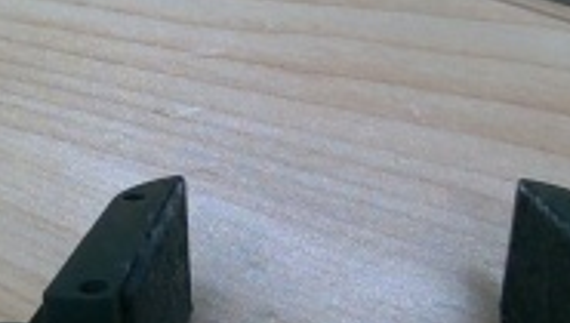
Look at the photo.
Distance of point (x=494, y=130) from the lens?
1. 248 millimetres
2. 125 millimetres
2
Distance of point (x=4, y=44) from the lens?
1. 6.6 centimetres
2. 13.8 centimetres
2
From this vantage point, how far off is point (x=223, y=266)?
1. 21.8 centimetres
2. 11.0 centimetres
2
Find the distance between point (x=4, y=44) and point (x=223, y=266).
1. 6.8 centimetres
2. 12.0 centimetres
1
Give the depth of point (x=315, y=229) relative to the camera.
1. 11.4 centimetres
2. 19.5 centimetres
1
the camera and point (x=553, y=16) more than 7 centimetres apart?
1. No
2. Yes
2
